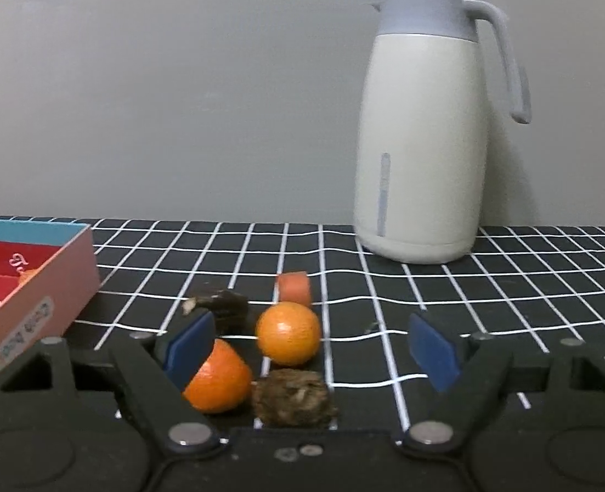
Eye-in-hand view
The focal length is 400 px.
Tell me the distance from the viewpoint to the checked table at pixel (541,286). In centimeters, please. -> 32.3cm
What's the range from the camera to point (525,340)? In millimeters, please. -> 254mm
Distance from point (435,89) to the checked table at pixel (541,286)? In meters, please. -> 0.199m
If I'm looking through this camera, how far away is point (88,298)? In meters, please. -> 0.294m
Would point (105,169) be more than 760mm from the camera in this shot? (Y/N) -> N
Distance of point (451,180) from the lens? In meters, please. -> 0.338m
